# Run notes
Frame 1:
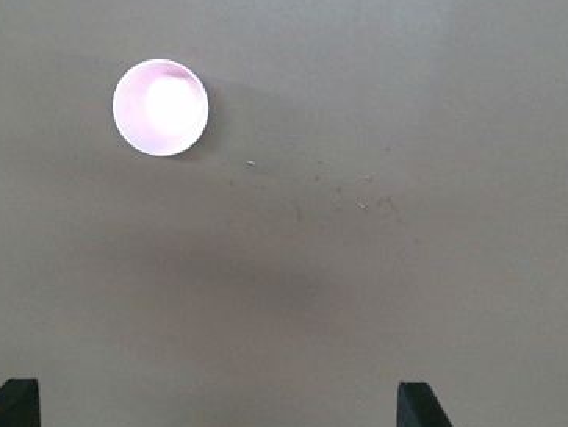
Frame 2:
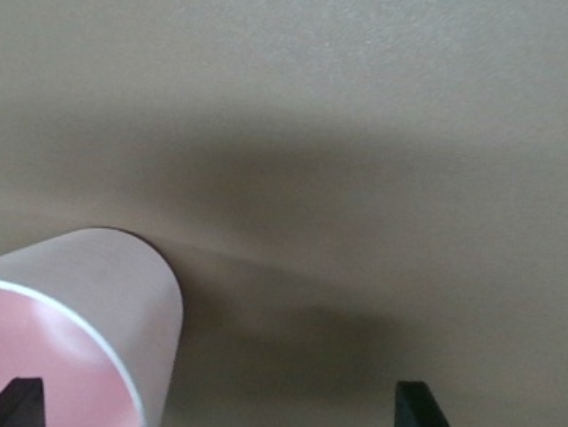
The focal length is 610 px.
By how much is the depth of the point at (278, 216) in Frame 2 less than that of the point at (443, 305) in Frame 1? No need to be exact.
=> 40cm
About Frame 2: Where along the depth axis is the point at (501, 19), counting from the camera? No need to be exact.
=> About 19cm
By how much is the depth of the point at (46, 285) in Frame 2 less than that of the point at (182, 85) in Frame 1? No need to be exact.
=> 40cm
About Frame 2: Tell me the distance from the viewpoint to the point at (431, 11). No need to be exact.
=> About 19cm
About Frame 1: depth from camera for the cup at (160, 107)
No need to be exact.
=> About 55cm
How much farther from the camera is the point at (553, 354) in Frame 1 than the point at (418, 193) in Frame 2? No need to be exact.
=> 42cm
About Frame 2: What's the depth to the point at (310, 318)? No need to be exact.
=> About 22cm
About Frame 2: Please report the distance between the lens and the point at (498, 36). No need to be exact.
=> About 19cm
